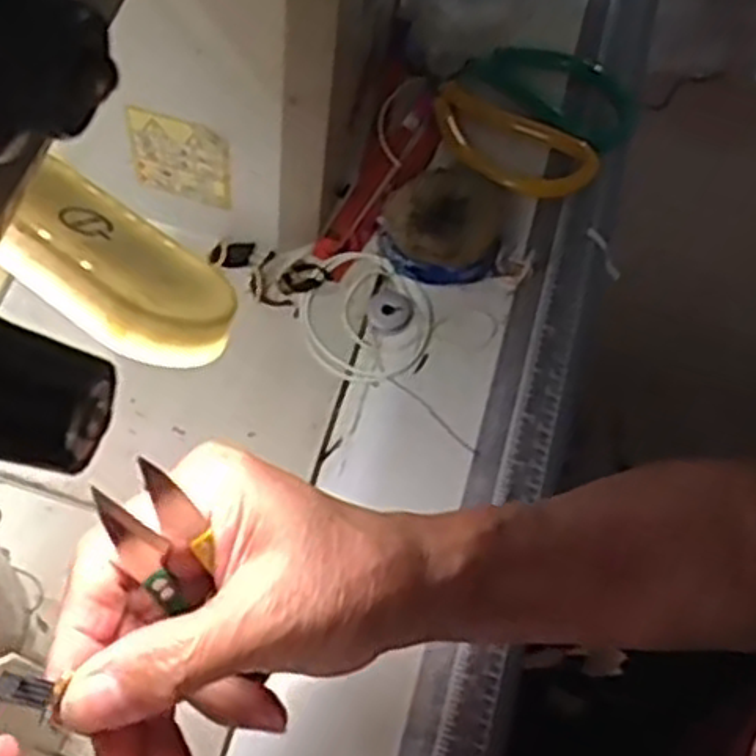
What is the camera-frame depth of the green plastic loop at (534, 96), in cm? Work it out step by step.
Edge pixels: (468, 63), (623, 143)
True span across the line of sight ~ 9.9 cm
Span in the image = sqrt((623 - 468)**2 + (143 - 63)**2) = 174 px
Focal length ~ 990 px
Depth = focal length * true span / span in the image = 990 * 9.9 / 174 = 56.3 cm
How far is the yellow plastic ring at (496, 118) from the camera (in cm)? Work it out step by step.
Edge pixels: (434, 103), (595, 178)
True span across the line of sight ~ 9.7 cm
Span in the image = sqrt((595 - 434)**2 + (178 - 103)**2) = 178 px
Depth = focal length * true span / span in the image = 990 * 9.7 / 178 = 53.9 cm
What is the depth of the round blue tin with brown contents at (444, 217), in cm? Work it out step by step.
Edge pixels: (379, 222), (507, 222)
True span across the line of sight ~ 6.6 cm
Span in the image = 507 - 379 = 128 px
Depth = focal length * true span / span in the image = 990 * 6.6 / 128 = 51.0 cm
